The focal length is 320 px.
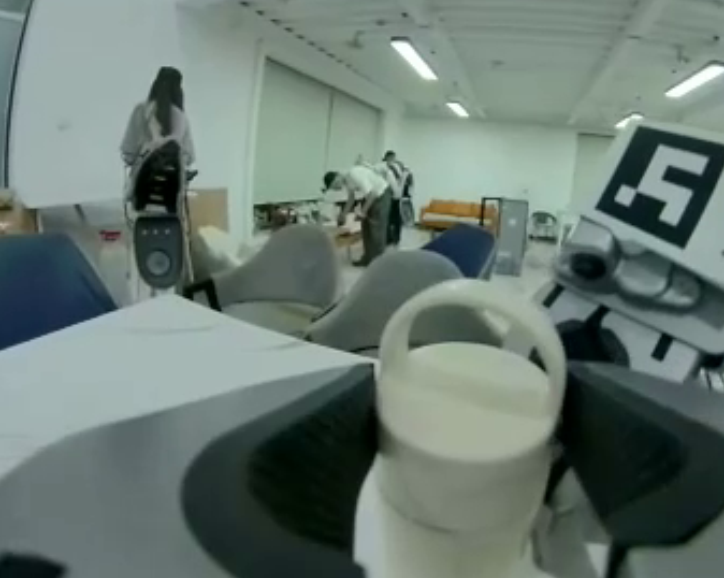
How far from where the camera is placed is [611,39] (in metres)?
1.85

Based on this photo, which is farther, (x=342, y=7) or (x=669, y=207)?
(x=342, y=7)

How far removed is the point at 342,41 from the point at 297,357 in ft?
14.08

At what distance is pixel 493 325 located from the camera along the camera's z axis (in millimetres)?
775

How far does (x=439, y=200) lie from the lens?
5496 millimetres

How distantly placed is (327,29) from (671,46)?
377.9 centimetres

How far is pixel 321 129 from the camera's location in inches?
179.91

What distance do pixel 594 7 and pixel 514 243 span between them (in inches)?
117.57

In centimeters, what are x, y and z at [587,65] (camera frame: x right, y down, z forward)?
(259.2, -265.7, 259.4)

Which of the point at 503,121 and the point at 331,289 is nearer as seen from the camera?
the point at 331,289

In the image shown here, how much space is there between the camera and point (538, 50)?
2.59m

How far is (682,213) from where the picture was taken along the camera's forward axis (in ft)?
0.28

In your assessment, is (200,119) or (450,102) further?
(450,102)

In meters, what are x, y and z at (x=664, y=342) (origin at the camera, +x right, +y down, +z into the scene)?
(0.134, 0.034, 0.109)

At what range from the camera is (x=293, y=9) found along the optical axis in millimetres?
2652

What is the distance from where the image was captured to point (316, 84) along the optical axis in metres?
4.19

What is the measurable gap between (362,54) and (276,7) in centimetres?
151.6

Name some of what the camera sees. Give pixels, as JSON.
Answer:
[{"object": "container", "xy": [458, 441]}]
